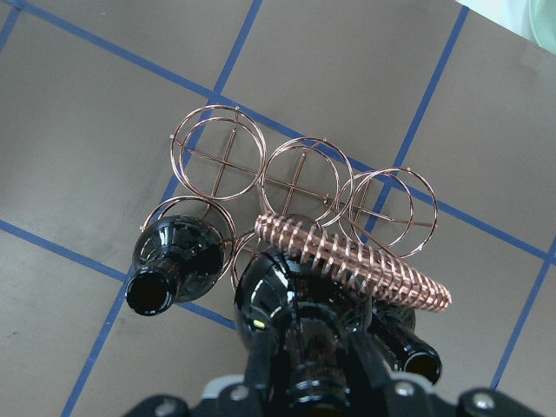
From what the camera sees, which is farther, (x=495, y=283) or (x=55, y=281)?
(x=495, y=283)

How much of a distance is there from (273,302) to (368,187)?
1.125 feet

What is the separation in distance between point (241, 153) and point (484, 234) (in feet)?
1.063

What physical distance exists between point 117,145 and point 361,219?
30.5 cm

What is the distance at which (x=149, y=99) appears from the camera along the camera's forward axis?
1.550 feet

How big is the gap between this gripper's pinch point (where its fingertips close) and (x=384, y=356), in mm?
125

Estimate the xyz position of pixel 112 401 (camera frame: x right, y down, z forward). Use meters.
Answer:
(-0.204, 0.234, 0.478)

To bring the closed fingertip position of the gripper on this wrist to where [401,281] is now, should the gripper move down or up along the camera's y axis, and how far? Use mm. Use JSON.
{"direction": "up", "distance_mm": 28}

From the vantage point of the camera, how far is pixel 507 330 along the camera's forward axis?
0.519m

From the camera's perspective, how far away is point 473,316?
0.514 m

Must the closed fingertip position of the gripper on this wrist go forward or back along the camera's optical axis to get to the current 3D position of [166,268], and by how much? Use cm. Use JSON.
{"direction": "forward", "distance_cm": 7.9}

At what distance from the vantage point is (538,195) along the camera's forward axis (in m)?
0.518

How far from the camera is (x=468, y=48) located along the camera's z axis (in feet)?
1.657

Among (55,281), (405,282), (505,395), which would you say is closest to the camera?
(505,395)

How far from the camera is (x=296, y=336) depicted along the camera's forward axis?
5.73 inches

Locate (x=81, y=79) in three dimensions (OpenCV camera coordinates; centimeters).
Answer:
(-23.4, -14.7, 46.5)

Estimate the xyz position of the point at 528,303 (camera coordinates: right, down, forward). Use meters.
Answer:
(0.319, 0.127, 0.521)

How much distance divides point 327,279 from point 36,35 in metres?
0.471

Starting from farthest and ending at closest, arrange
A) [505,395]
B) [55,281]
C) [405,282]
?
[55,281] → [405,282] → [505,395]

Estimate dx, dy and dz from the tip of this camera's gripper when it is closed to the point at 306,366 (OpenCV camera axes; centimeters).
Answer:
(-0.4, -1.0, -3.5)

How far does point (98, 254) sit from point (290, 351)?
40.1 cm

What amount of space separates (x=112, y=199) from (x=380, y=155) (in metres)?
0.327

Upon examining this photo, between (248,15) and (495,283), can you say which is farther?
(495,283)

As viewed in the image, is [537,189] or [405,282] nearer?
[405,282]

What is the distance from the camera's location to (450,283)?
510 mm

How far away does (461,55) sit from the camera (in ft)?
1.656

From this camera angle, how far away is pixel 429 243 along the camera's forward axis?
0.507m
